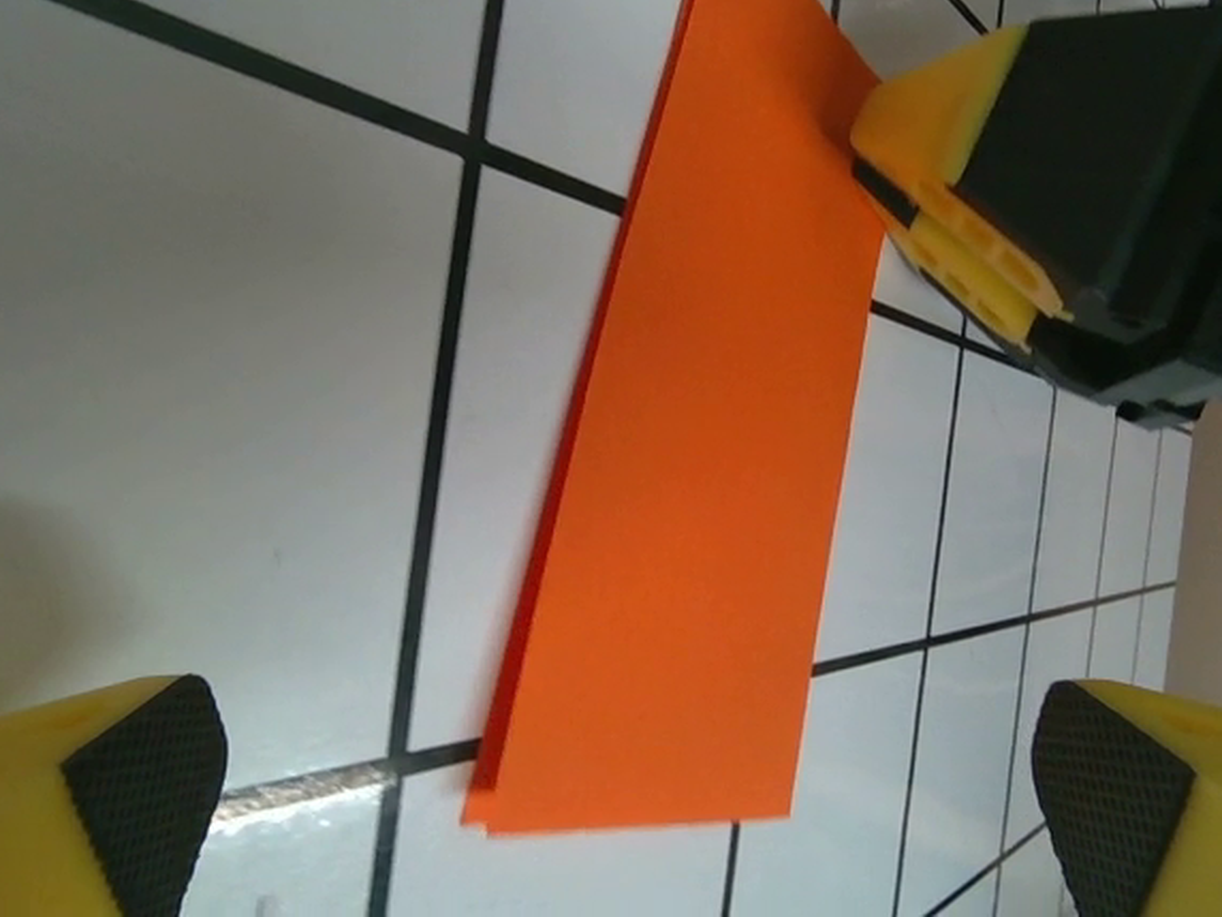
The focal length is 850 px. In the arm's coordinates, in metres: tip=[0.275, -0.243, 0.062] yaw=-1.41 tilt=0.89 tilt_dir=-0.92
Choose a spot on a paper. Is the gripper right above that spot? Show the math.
Paper: at (684, 471)
Going straight down, the gripper lands at: (372, 611)
Gap right in the picture ≈ 0.074 m
Gap up in the picture ≈ 0.013 m
Picture right, in the arm's axes = (cos(yaw), sin(yaw)) = (cos(-1.41), sin(-1.41)) = (0.160, -0.987)
Picture up, in the arm's axes = (-sin(yaw), cos(yaw)) = (0.987, 0.160)
Move = gap right · picture right + gap up · picture up = 0.074 · (0.160, -0.987) + 0.013 · (0.987, 0.160) = (0.025, -0.071) m
New position = tip + move = (0.275, -0.243) + (0.025, -0.071) = (0.300, -0.314) m
Length of the move = √(0.025² + (-0.071)²) = 0.075 m
Lined up (within 0.02 m)? 0.075 ≥ 0.02, so no
